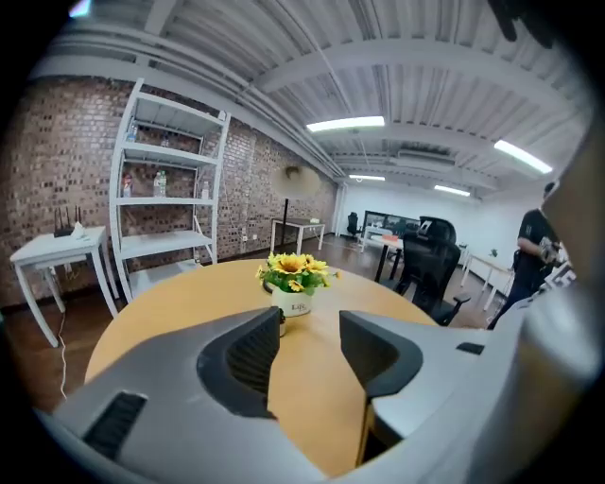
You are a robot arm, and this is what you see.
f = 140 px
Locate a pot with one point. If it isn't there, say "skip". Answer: (292, 305)
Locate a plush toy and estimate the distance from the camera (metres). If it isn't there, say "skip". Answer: skip
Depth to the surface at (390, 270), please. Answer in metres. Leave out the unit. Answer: 2.97
